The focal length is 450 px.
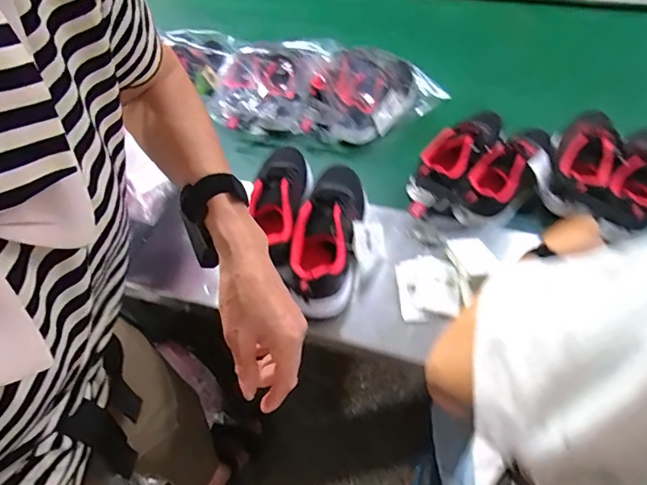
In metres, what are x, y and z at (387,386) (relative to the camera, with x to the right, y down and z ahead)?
(0.173, 0.388, 1.201)

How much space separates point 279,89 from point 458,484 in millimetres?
690

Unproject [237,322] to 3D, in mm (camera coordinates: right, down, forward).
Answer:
(-72, 67, 372)

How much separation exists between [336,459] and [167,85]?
1013 millimetres

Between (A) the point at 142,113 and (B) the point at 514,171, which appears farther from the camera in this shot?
(B) the point at 514,171

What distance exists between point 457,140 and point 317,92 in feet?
0.912

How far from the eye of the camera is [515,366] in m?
0.318

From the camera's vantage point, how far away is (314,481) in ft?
3.584

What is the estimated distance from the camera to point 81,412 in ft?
1.301

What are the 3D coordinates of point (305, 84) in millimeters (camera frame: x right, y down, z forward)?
(-34, -296, 835)

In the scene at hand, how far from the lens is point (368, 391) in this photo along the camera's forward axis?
1.215 metres

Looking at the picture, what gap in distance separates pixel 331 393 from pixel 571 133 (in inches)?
33.58

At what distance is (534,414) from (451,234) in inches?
15.39

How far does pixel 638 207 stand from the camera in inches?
23.72

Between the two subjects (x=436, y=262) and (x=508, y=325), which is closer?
(x=508, y=325)

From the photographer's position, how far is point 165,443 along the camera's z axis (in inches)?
25.84

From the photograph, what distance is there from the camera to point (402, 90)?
862mm

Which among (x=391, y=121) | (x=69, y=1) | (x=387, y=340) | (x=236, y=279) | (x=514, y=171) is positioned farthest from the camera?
(x=391, y=121)

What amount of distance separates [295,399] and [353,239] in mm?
716

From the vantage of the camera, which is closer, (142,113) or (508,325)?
(508,325)

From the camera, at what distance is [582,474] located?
0.302 m

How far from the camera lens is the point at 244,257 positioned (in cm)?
37.7

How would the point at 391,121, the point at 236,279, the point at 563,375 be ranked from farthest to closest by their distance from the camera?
the point at 391,121, the point at 236,279, the point at 563,375
